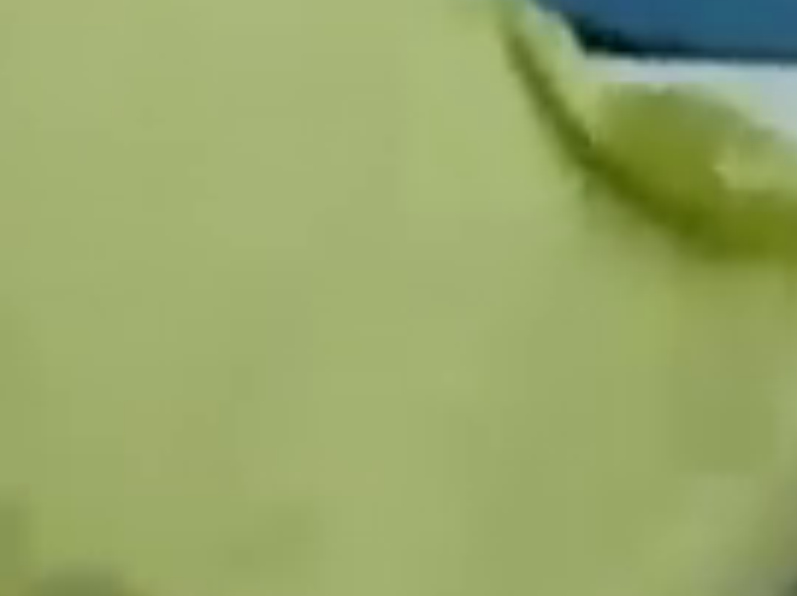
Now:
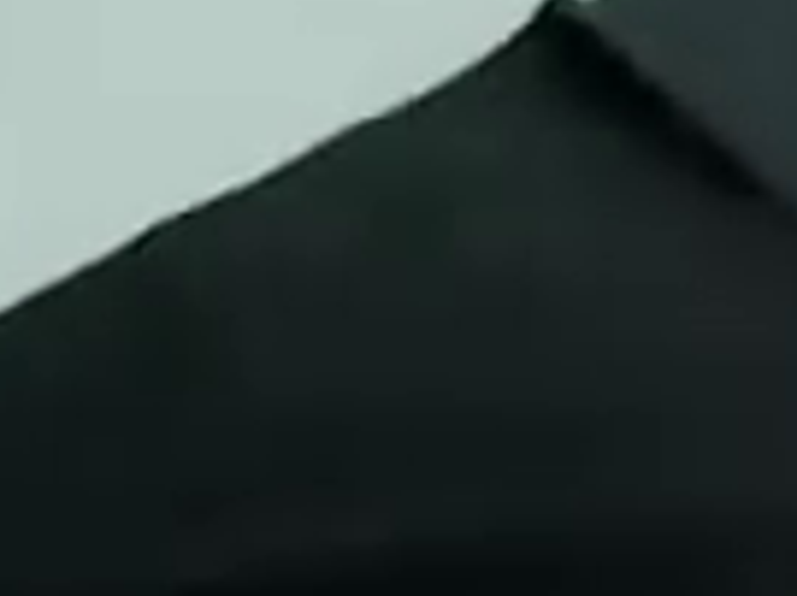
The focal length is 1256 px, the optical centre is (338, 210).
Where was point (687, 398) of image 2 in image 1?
out of view
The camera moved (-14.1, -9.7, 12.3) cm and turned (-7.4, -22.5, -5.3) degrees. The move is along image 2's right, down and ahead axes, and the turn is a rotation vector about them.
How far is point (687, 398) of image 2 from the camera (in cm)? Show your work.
In image 1: out of view, so can't triangulate
Depth by eye ~ 16.3 cm
